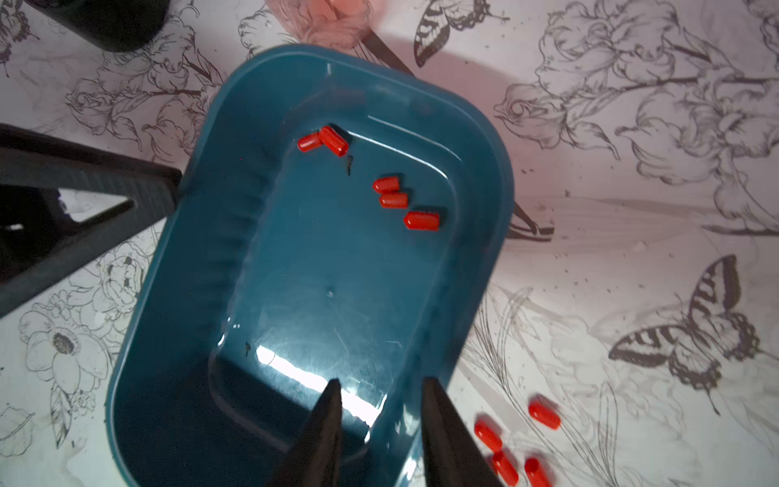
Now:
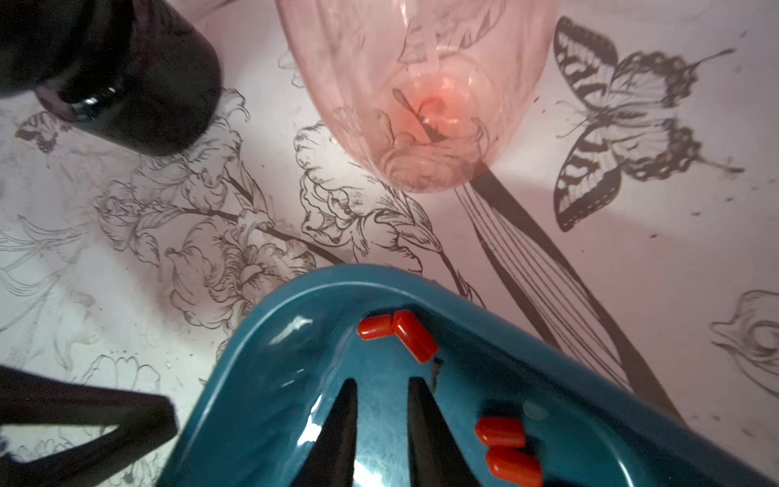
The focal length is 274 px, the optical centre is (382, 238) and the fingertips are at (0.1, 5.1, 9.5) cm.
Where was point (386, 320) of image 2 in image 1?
[315, 136]
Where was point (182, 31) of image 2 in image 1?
out of view
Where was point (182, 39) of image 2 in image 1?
out of view
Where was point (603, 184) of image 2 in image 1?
[440, 35]
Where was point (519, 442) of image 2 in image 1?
[397, 186]
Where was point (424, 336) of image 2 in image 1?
[340, 140]
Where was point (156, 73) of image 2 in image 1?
out of view
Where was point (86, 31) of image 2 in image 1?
out of view
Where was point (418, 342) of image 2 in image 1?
[336, 144]
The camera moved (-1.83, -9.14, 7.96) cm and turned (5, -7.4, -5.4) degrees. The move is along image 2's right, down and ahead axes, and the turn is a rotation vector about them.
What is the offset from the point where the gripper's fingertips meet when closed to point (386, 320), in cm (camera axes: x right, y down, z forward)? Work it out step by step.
Match in image 1: (315, 136)
Lens distortion: small, but non-square pixels can throw off triangulation
Estimated depth ≈ 12.9 cm
Right of the camera ≈ 0.2 cm
Down from the camera ≈ 3.6 cm
From the fingertips = (right, down, depth) - fingertips = (0.2, 3.6, 12.9) - (0.1, 5.1, 9.5) = (0.1, -1.5, 3.4) cm
Between the fingers? no
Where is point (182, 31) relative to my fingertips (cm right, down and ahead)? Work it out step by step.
Match in image 1: out of view, so can't triangulate
Estimated depth ≈ 16.5 cm
Right of the camera ≈ -12.1 cm
Down from the camera ≈ -11.6 cm
From the fingertips = (right, down, depth) - fingertips = (-12.1, -11.6, 16.5) - (0.1, 5.1, 9.5) = (-12.2, -16.7, 7.0) cm
Between the fingers? no
